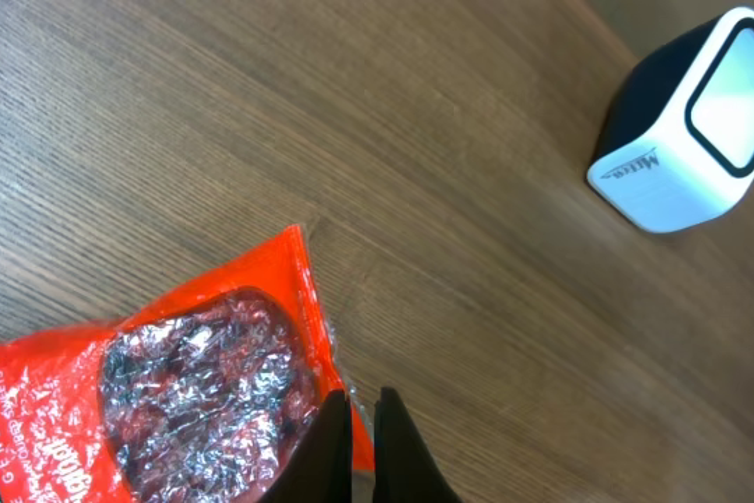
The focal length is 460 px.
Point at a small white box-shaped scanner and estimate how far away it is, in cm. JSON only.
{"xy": [707, 99], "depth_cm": 28.0}
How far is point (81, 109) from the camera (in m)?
0.196
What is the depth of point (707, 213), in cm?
30.2
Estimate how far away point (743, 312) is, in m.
0.384
